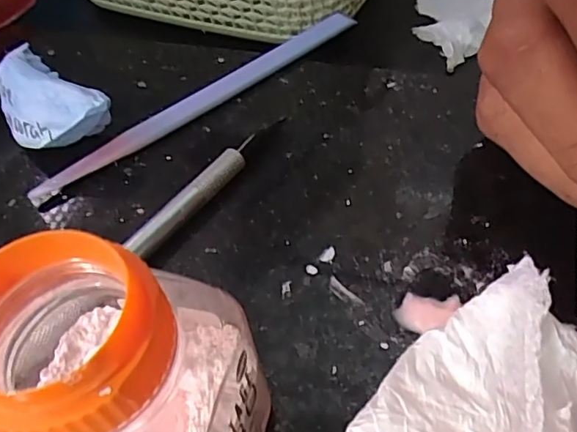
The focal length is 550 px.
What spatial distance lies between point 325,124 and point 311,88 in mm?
20

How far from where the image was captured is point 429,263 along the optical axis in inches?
6.03

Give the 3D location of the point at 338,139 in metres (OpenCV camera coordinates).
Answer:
(0.017, -0.026, 0.187)

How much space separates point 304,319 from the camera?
145 millimetres

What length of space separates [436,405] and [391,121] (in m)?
0.120

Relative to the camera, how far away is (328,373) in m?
0.135

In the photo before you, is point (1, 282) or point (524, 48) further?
point (524, 48)

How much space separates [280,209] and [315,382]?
5.7 centimetres

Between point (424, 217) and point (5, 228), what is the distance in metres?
0.130

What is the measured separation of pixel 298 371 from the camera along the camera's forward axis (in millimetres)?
136

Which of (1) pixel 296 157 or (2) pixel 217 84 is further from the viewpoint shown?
(2) pixel 217 84

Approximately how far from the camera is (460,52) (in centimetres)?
23.9

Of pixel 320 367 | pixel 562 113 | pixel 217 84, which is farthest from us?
pixel 217 84

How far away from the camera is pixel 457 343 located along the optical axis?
0.097m

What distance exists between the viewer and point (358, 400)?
0.130 meters

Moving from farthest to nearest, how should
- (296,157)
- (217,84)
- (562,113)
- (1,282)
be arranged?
1. (217,84)
2. (296,157)
3. (562,113)
4. (1,282)

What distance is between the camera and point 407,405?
0.087 metres

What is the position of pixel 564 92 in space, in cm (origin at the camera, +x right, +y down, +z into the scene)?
(5.6, -2.5, 11.2)

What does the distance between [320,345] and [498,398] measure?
56 millimetres

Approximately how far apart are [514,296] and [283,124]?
0.114 m

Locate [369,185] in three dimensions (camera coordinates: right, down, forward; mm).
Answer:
(26, -10, 173)

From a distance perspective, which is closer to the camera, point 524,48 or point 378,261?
point 524,48

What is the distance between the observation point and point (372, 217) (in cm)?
16.5
